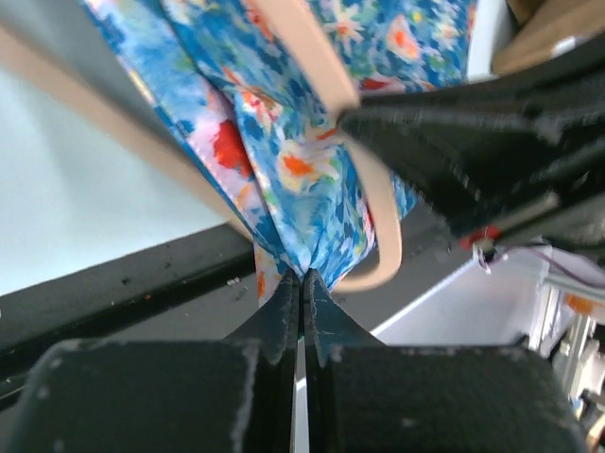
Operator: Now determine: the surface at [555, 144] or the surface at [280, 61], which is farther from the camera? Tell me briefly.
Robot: The surface at [280, 61] is more distant.
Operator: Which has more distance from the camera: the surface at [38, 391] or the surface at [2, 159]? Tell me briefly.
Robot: I'd go with the surface at [2, 159].
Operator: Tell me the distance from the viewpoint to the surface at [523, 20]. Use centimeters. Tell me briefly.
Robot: About 41.7 cm from the camera.
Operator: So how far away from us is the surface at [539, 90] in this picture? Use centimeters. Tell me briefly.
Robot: It's about 16.1 cm away.
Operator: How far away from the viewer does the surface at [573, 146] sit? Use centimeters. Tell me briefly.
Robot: Roughly 14.8 cm from the viewpoint.
